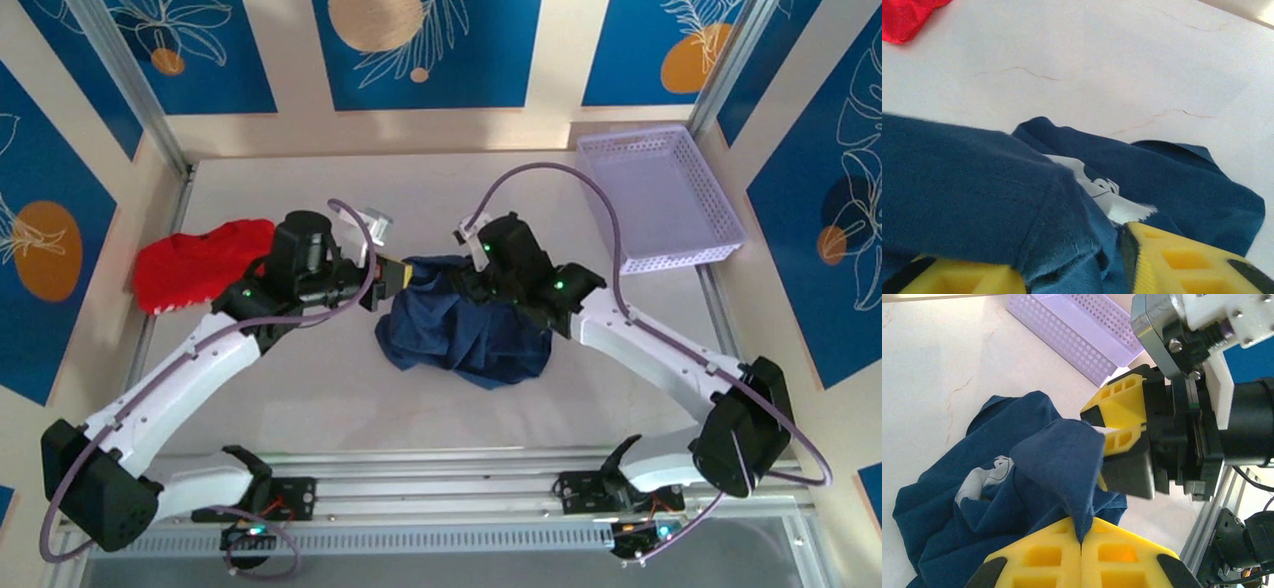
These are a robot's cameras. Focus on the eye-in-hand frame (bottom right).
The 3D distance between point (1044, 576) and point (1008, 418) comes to 35.8 centimetres.
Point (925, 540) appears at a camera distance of 25.9 centimetres.
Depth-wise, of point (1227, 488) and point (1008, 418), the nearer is point (1008, 418).
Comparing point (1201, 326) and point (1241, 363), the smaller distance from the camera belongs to point (1201, 326).
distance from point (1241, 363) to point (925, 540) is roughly 70.6 centimetres
